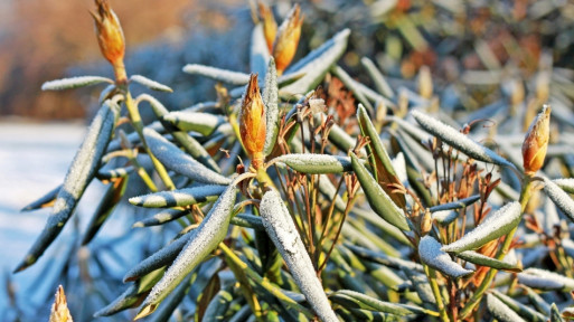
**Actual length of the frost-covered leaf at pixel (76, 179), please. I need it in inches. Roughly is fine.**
About 3 inches.

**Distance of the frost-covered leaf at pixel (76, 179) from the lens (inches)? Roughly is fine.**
About 18 inches.

